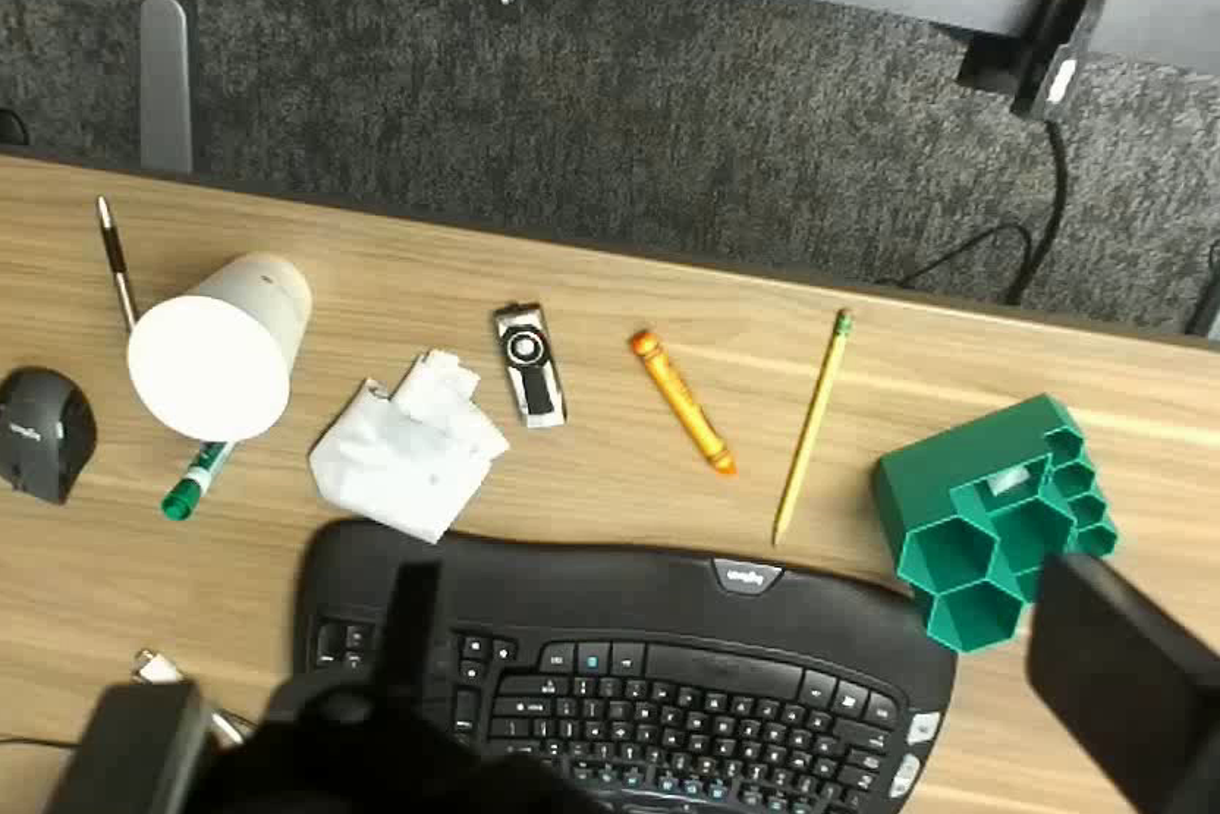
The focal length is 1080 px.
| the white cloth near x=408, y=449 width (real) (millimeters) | 103 |
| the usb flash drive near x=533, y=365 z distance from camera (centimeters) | 67.8 |
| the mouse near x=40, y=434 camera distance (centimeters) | 70.6 |
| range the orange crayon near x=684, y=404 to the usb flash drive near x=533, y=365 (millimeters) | 98 |
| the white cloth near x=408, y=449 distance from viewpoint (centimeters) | 71.6 |
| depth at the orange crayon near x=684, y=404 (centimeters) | 67.8 |
